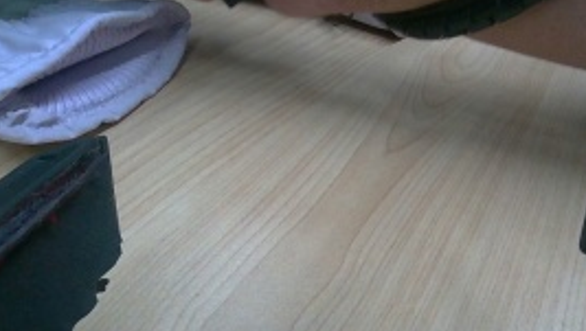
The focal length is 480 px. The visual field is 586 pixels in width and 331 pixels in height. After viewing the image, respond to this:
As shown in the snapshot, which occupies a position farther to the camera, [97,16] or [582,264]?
[97,16]

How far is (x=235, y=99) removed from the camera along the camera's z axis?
0.758 feet

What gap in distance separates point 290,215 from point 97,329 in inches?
2.83

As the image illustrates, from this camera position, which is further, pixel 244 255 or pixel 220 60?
pixel 220 60

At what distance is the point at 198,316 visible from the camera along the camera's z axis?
0.142 m

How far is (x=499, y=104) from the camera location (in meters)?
0.245

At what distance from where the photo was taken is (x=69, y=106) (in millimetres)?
196

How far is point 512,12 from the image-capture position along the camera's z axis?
0.161 meters

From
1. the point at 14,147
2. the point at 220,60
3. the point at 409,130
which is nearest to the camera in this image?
the point at 14,147

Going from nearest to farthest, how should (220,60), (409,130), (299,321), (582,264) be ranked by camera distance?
1. (299,321)
2. (582,264)
3. (409,130)
4. (220,60)

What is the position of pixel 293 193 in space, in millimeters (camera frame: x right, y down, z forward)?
(0, 11, 184)

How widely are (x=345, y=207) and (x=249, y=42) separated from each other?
138 millimetres

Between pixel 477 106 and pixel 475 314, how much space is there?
0.416ft

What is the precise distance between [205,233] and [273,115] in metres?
0.077

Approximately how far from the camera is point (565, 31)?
0.169 m

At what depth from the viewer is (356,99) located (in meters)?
0.239

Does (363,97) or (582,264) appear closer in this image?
(582,264)

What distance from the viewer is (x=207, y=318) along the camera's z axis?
0.141 metres

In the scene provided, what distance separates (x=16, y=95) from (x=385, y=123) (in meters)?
0.157

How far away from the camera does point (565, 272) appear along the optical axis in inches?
6.39

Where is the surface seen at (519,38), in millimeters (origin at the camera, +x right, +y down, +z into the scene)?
(87, -49, 179)

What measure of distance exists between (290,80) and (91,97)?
0.320 feet

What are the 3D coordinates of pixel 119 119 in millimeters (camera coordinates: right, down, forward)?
(-77, -21, 213)
